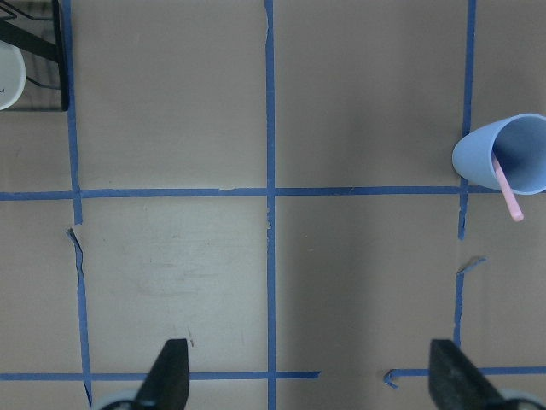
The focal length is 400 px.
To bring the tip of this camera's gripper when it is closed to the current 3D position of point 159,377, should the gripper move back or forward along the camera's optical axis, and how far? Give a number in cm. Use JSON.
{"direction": "back", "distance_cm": 4.3}

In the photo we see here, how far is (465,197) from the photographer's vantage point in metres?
0.492

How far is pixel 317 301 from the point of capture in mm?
504

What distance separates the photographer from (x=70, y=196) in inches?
19.19

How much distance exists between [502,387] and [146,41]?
2.062 ft

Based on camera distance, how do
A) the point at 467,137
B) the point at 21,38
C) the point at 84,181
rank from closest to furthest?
the point at 21,38
the point at 467,137
the point at 84,181

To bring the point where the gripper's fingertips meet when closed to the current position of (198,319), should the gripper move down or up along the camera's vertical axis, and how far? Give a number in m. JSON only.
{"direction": "down", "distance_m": 0.086}

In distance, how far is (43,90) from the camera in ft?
1.532

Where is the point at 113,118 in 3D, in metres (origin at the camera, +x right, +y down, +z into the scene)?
(-0.195, -0.107, 0.478)

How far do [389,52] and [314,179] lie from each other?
0.176 metres

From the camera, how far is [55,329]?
50.4cm

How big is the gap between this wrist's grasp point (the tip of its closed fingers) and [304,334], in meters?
0.364

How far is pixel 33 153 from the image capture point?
48.2cm

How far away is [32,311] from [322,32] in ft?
1.638

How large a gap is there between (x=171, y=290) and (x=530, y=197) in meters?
0.465

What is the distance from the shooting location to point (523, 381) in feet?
1.697

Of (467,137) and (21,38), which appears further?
(467,137)

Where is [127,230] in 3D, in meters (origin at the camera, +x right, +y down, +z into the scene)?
(-0.184, 0.029, 0.492)

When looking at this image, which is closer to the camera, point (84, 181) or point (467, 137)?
point (467, 137)

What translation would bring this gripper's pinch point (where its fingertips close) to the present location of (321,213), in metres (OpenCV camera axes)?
(0.045, -0.049, 0.332)

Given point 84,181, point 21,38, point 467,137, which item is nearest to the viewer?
point 21,38

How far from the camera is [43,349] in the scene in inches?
19.94

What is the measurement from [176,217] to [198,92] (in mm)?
154

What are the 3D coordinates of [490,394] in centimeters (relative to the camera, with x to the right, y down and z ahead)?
(6.0, 5.2, 11.0)

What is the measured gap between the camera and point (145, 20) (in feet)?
1.533

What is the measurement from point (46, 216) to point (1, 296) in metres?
0.121

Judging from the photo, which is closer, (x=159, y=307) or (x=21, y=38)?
(x=21, y=38)
